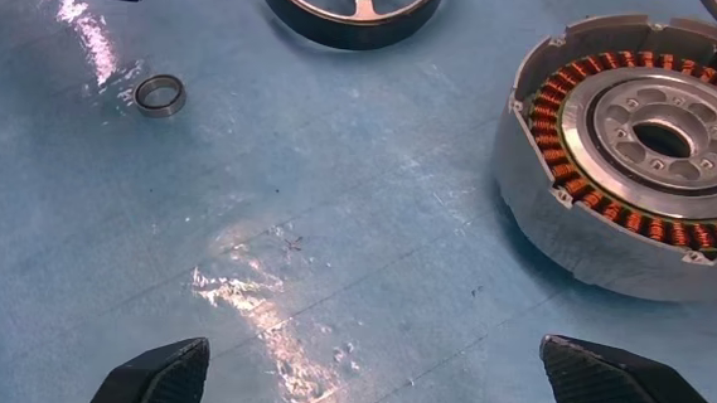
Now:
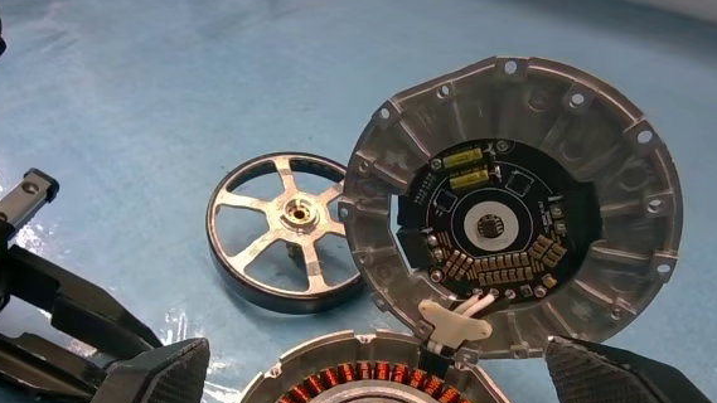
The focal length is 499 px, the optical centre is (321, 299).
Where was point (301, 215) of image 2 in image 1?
out of view
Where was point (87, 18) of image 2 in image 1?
out of view
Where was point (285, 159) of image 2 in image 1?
out of view
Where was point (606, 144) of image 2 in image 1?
out of view
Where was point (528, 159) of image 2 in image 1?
out of view
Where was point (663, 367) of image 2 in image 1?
on the gripper
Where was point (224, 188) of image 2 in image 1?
out of view
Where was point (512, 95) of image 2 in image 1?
out of view
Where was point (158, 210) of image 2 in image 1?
out of view
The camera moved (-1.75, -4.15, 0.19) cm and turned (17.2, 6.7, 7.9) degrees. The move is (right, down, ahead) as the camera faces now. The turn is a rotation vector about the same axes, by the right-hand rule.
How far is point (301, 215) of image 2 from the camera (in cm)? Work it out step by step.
Same point in image 1: out of view, so can't triangulate
Depth: about 23.4 cm
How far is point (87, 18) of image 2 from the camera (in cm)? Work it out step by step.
Same point in image 1: out of view, so can't triangulate
Depth: about 49.4 cm
